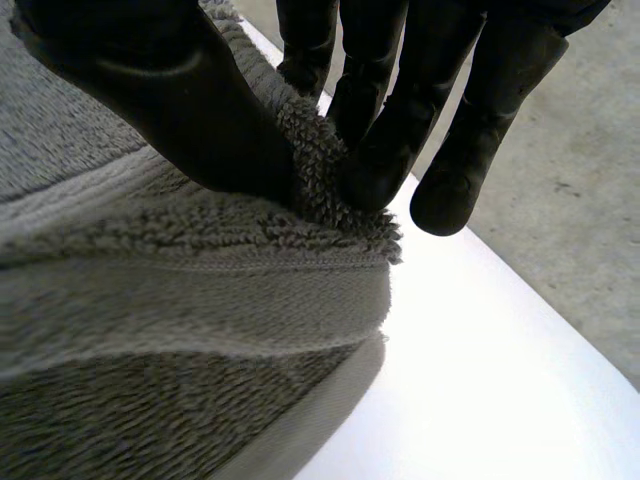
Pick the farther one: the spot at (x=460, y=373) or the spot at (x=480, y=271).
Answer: the spot at (x=480, y=271)
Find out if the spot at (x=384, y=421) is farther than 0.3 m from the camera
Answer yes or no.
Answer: no
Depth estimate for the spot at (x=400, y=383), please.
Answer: 0.207 m
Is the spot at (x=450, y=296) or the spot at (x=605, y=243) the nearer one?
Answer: the spot at (x=450, y=296)
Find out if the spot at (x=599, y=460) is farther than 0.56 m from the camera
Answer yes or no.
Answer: no
